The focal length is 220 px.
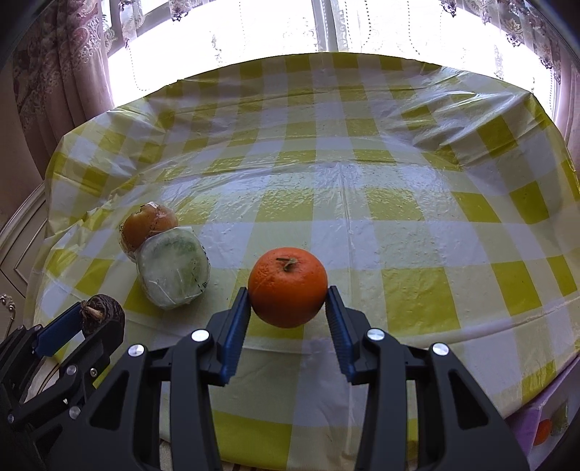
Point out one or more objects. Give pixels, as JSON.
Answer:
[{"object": "purple box", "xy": [544, 427]}]

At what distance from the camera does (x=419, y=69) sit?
355 millimetres

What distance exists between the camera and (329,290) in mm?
113

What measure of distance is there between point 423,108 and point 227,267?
428mm

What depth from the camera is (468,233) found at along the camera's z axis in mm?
169

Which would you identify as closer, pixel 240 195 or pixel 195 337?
pixel 195 337

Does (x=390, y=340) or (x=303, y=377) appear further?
(x=303, y=377)

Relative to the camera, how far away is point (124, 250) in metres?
0.16

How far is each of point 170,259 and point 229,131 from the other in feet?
1.20

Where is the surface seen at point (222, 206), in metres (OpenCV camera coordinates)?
(-0.076, -0.037, 0.247)

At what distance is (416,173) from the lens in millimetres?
249

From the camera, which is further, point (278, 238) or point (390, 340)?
point (278, 238)

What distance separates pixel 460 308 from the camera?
0.401 ft

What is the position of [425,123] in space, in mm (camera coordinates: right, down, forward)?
(239, -204, 301)

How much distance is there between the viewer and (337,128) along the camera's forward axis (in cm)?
36.6

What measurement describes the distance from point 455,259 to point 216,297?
0.20 metres

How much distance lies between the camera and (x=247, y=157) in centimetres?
33.6

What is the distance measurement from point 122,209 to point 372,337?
1.269 feet
